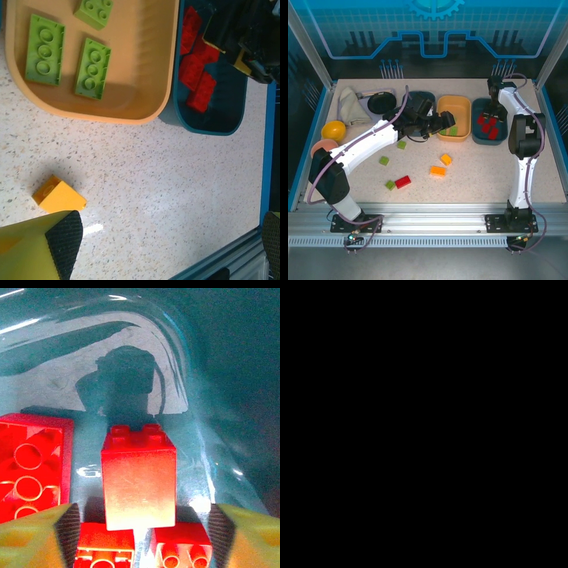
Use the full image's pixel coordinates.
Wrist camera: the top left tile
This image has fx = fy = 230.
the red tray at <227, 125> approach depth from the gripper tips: 281 mm
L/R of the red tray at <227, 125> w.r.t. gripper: right
